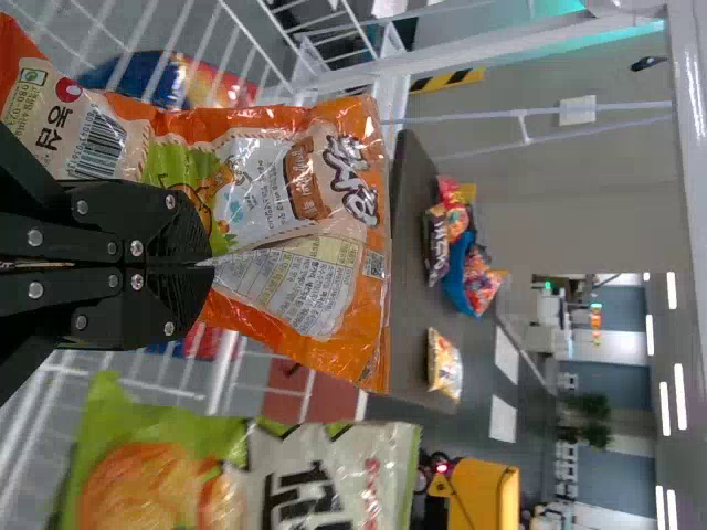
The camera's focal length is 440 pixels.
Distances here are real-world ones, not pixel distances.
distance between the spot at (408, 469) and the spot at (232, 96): 14 inches
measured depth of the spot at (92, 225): 5 inches
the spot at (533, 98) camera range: 67 inches
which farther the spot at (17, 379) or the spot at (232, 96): the spot at (232, 96)
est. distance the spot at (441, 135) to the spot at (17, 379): 71 inches
